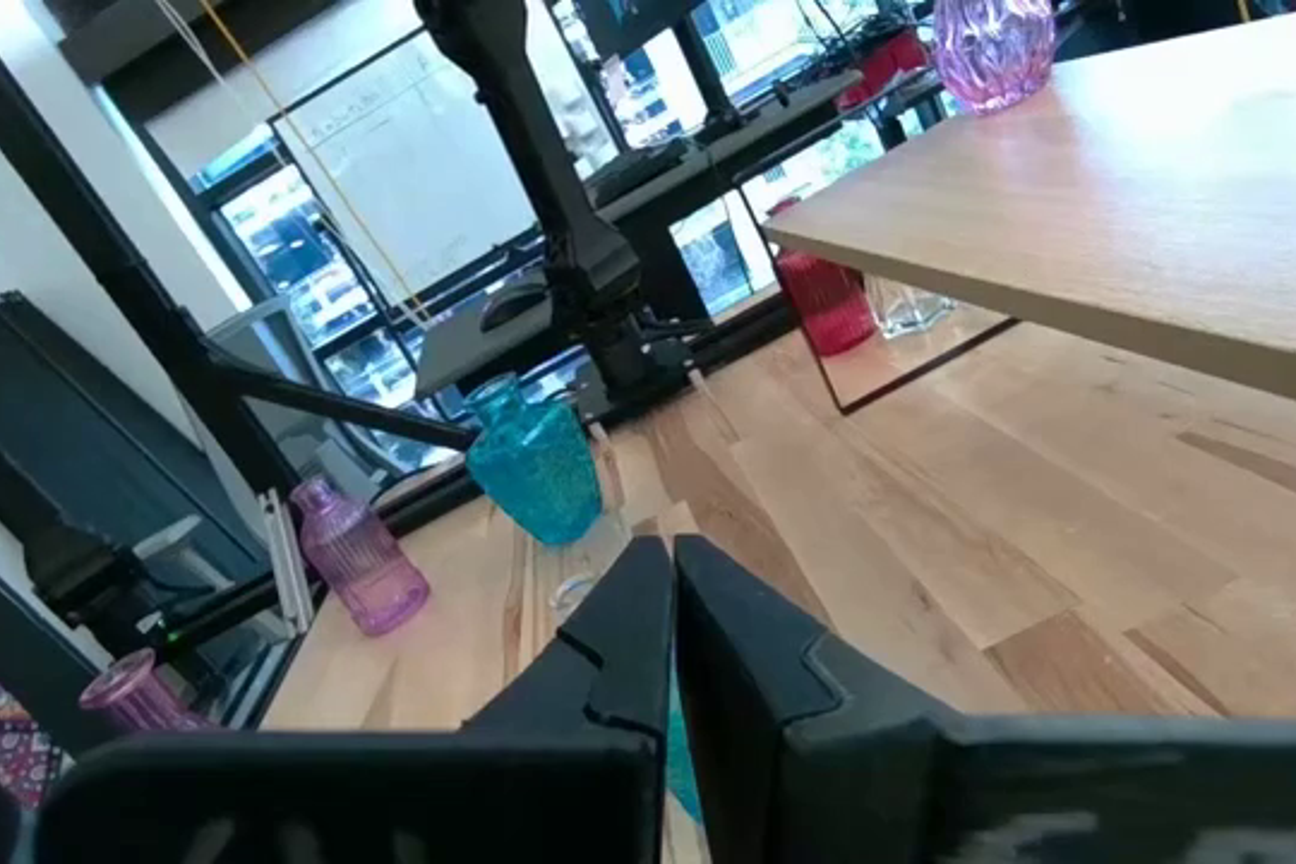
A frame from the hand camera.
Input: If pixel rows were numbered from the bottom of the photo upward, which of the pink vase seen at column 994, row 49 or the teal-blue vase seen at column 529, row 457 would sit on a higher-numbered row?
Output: the pink vase
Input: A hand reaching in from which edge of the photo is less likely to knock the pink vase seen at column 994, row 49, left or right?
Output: left
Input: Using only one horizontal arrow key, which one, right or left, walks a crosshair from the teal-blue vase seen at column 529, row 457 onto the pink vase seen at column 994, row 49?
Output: right
